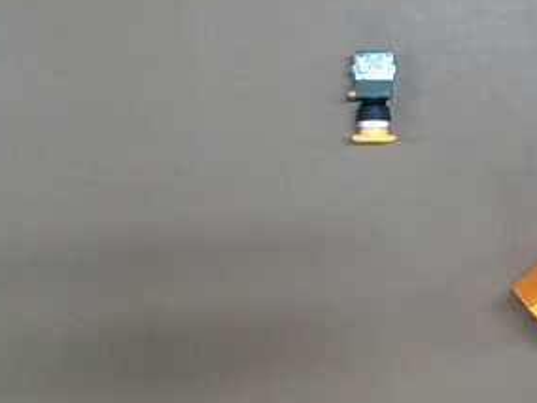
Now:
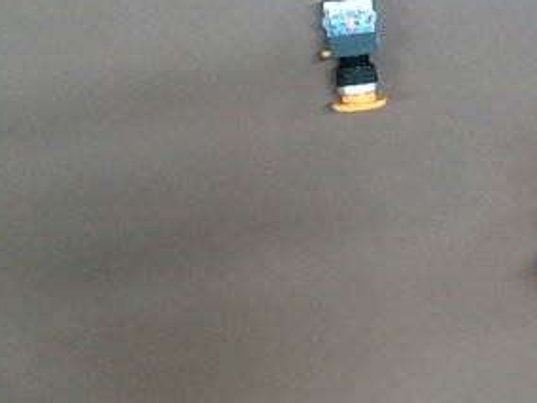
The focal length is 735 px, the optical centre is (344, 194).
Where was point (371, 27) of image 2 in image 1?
[390, 76]
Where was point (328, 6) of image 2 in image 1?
[357, 57]
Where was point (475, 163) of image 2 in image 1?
[463, 202]
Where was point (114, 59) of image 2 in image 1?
[182, 80]
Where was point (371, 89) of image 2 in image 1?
[384, 126]
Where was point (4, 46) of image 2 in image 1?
[97, 59]
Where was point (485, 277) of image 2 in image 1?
[462, 303]
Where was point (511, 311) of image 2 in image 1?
[483, 337]
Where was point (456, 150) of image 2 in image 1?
[448, 189]
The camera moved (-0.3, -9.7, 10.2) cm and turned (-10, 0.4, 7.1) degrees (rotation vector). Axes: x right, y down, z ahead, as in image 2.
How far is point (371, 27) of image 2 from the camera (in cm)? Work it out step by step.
Same point in image 1: (390, 76)
Lens distortion: small
With the camera's turn undone = (390, 76) rotated by (10, -0.4, -7.1) degrees = (363, -65)
Disparity in y = -65 − 27 = -92 px
Pixels from centre = -65 − 194 = -259 px
Depth = (focal length × move down − pixels from centre × move ahead) ÷ disparity = (735 × (-9.7) − (-259) × 10.2) ÷ (-92) = (-7129.5 − (-2641.8)) ÷ (-92) = -4487.7 ÷ (-92) = 48.8 cm
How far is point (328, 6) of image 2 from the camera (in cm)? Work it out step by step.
Same point in image 1: (357, 57)
Lens distortion: small
With the camera's turn undone = (357, 57) rotated by (10, -0.4, -7.1) degrees = (326, -82)
Disparity in y = -82 − 6 = -88 px
Pixels from centre = -82 − 194 = -276 px
Depth = (focal length × move down − pixels from centre × move ahead) ÷ disparity = (735 × (-9.7) − (-276) × 10.2) ÷ (-88) = (-7129.5 − (-2815.2)) ÷ (-88) = -4314.3 ÷ (-88) = 49.0 cm
